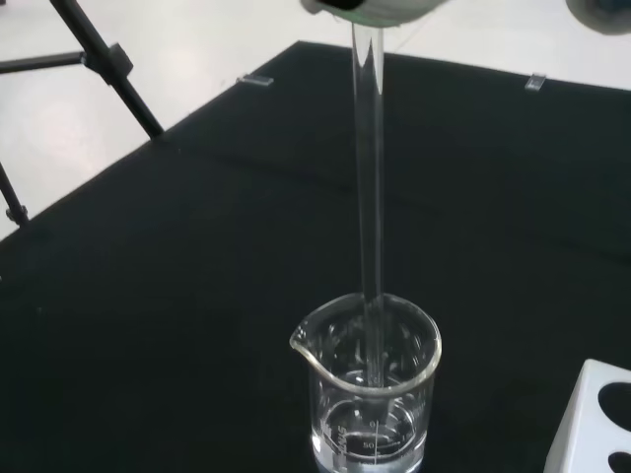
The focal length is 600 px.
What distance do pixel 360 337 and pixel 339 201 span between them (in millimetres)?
247

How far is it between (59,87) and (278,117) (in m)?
1.88

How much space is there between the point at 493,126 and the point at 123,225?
0.41 metres

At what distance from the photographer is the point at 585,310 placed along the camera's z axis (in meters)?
0.44

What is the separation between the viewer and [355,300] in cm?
32.3

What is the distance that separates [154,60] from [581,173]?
2.33 metres

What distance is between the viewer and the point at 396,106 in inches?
28.34

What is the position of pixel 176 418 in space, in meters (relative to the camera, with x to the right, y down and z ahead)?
(-0.088, 0.113, 0.376)

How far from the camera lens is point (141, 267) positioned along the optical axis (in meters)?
0.49

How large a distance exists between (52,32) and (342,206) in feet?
8.67

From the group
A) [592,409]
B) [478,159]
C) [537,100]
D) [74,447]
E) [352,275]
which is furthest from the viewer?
[537,100]

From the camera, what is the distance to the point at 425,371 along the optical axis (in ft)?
0.91

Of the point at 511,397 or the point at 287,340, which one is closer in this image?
the point at 511,397

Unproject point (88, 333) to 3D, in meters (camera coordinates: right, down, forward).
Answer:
(-0.165, 0.069, 0.436)

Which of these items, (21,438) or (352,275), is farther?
(352,275)

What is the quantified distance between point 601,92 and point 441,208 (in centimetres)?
33.2

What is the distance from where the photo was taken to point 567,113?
2.275 ft

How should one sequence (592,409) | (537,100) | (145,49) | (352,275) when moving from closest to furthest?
1. (592,409)
2. (352,275)
3. (537,100)
4. (145,49)

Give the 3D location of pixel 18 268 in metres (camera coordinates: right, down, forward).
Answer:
(-0.245, 0.026, 0.497)

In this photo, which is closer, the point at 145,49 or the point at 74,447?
the point at 74,447

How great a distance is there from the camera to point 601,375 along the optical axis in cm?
28.9

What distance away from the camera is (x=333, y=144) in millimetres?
651

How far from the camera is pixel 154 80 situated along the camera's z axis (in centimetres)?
243.8
